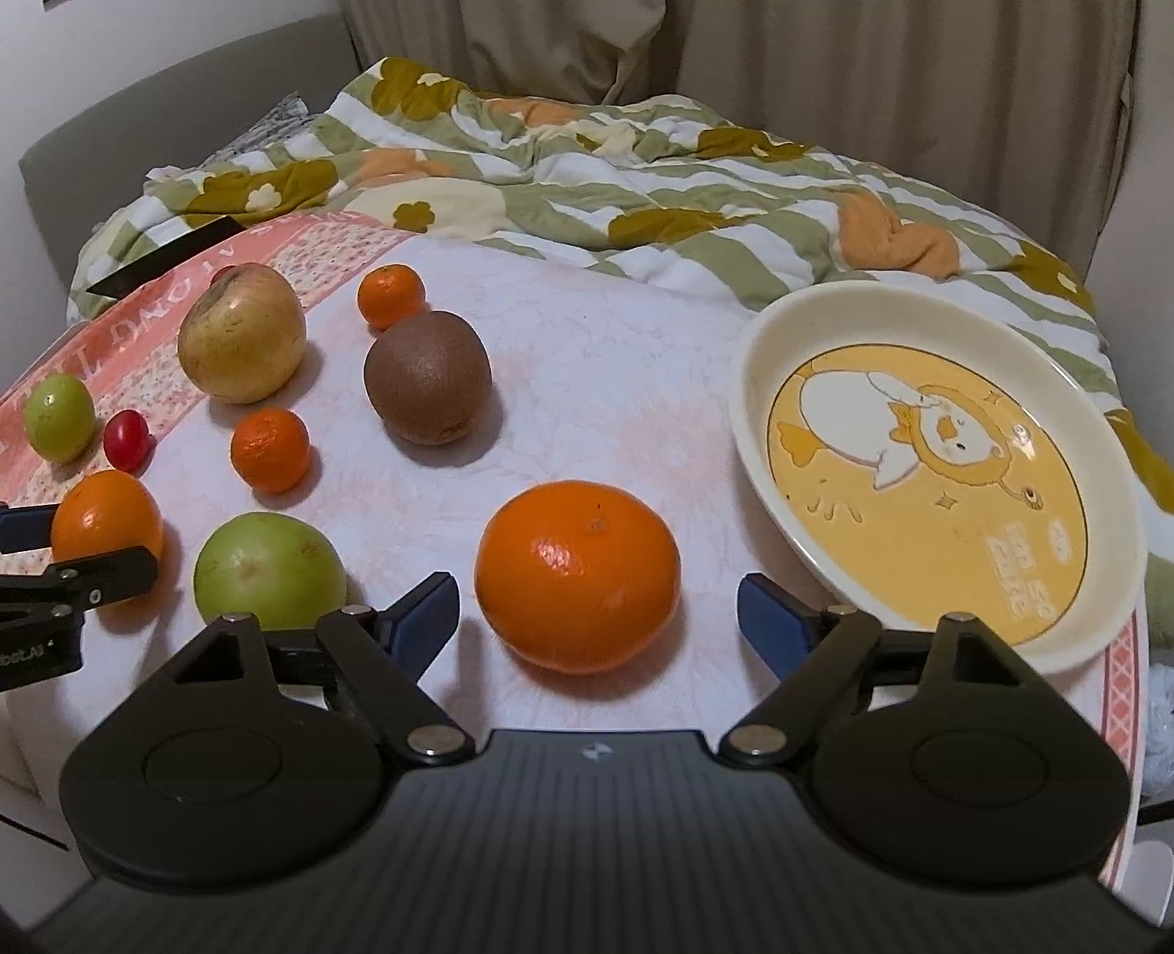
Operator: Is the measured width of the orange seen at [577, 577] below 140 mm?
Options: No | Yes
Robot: Yes
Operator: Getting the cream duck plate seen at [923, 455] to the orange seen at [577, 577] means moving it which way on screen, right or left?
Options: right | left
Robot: left
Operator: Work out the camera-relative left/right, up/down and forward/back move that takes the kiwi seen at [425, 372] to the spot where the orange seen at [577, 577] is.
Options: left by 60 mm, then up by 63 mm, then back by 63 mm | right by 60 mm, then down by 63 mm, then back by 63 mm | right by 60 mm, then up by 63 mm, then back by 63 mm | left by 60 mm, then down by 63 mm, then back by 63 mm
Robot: right by 60 mm, then down by 63 mm, then back by 63 mm
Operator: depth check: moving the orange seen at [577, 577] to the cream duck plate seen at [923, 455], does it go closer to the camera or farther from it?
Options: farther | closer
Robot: farther
